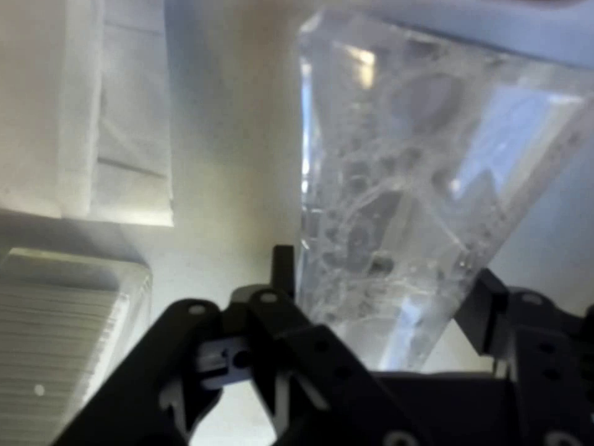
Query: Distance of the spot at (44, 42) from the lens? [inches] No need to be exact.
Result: 4 in
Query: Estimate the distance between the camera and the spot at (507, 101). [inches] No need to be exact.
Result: 6 in
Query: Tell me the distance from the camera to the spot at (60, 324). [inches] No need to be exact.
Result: 6 in
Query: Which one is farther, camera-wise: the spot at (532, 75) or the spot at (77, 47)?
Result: the spot at (532, 75)
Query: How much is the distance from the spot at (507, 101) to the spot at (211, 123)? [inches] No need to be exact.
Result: 4 in
